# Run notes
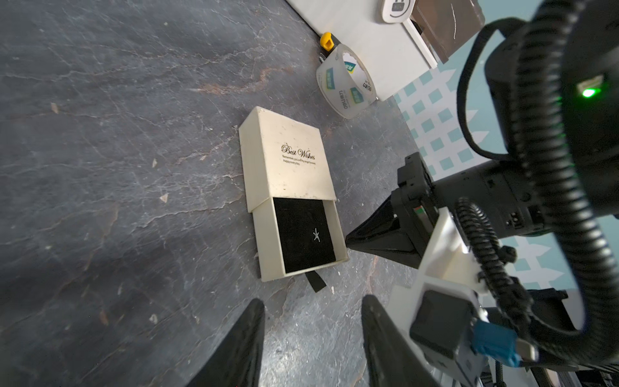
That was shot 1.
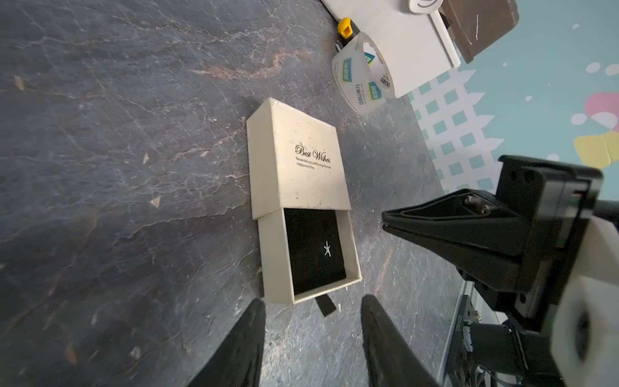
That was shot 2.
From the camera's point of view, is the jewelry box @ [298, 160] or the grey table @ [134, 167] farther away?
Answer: the jewelry box
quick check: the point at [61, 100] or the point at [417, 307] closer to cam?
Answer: the point at [61, 100]
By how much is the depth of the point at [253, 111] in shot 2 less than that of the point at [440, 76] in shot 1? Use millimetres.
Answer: 423 millimetres
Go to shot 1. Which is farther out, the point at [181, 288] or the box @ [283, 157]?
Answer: the box @ [283, 157]
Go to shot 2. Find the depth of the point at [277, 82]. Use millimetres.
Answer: roughly 226 millimetres
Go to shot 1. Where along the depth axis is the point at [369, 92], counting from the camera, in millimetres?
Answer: roughly 379 millimetres
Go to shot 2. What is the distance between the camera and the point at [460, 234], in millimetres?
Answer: roughly 142 millimetres
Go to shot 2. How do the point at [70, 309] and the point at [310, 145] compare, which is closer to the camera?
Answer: the point at [70, 309]
